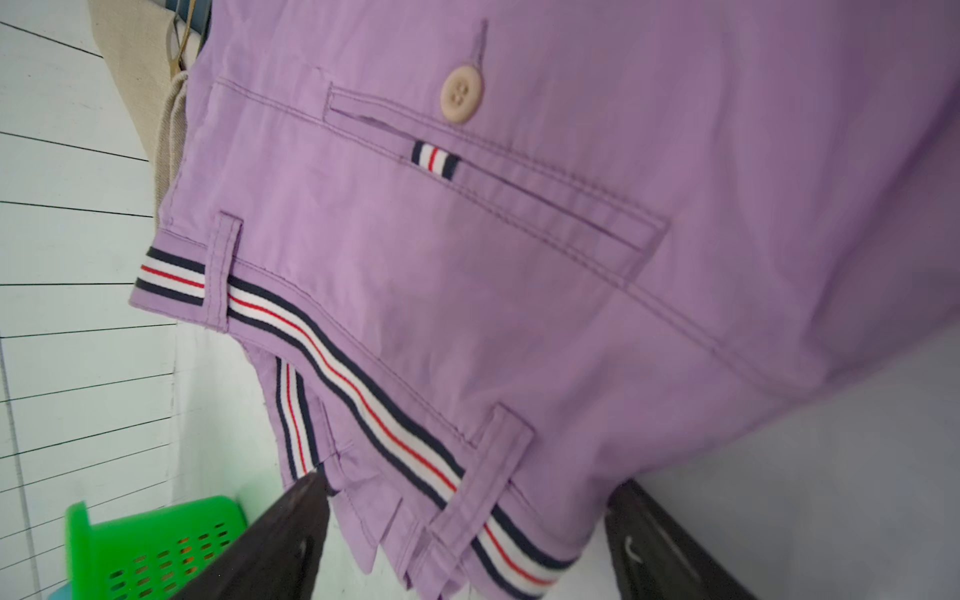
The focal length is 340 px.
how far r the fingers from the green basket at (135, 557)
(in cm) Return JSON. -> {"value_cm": 28.1}
